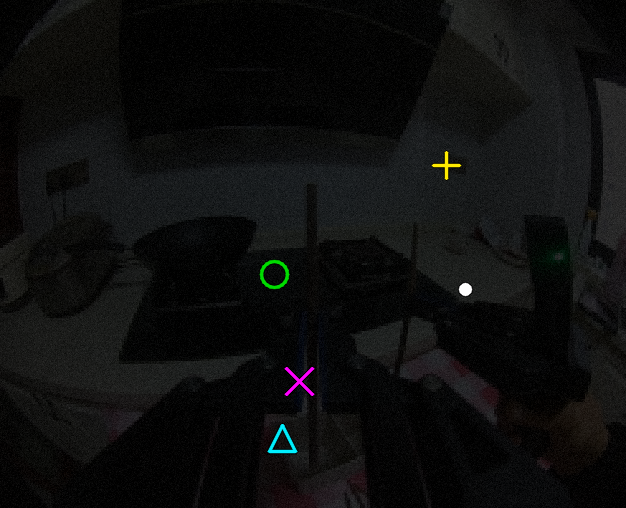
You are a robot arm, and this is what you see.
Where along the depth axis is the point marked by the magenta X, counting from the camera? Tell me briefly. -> Roughly 72 millimetres.
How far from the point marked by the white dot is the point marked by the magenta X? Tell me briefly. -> It comes to 717 millimetres.
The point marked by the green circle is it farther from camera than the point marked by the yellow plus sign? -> no
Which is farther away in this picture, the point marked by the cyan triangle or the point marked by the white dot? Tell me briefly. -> I'd go with the point marked by the white dot.
